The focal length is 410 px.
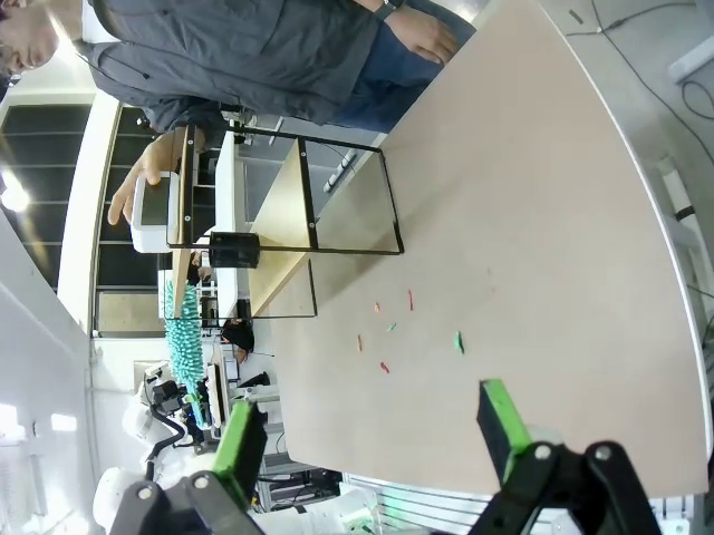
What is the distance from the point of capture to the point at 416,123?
60.0cm

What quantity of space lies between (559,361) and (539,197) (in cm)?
17.7

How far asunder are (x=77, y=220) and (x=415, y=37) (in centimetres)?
465.1

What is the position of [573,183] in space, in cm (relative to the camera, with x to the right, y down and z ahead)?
(22.5, -9.8, 36.2)

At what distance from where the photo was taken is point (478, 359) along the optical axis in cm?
50.0

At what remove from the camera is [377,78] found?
666mm

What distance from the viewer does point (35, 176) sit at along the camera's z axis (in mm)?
3704

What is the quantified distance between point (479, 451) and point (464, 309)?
0.191 metres

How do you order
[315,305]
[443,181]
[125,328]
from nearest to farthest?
[443,181] → [315,305] → [125,328]

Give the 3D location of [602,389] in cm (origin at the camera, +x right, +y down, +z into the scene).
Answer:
(24.8, 10.8, 33.7)

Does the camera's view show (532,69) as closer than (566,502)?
No

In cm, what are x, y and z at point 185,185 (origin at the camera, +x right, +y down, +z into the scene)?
(-21.7, -12.5, 49.6)

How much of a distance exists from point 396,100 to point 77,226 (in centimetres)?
448.1

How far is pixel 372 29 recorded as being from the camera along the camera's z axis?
0.580 metres

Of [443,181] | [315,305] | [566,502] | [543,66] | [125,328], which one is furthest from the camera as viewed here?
[125,328]

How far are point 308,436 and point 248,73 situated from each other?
882 millimetres

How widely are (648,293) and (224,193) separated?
1926mm

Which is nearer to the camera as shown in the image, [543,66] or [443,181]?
[543,66]

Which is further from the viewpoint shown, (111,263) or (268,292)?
(111,263)

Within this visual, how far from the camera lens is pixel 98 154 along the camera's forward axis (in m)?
4.037

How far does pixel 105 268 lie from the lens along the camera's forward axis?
4.073 metres

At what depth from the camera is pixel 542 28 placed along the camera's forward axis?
14.42 inches

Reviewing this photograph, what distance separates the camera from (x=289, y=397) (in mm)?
1186
